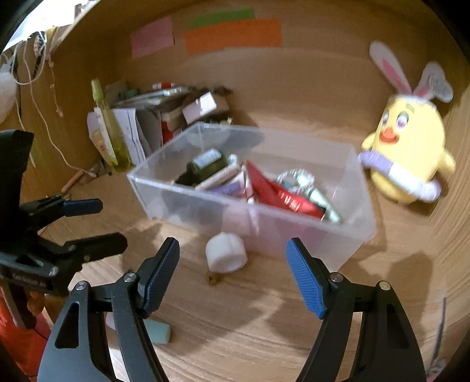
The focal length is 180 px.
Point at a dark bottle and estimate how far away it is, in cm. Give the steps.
Pixel: (211, 161)
Edge pixels: (193, 159), (205, 179)
Size in the image = √((205 − 193)² + (179 − 159)²) = 23 px
Real size ≈ 3.5 cm
Depth = focal length × real size ÷ size in the image = 180 × 3.5 ÷ 23 = 27.4 cm
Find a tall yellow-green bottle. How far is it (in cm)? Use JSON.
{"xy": [111, 133], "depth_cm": 30.3}
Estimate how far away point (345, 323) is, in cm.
4.4
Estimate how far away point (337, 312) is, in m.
0.05
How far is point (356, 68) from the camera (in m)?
0.21
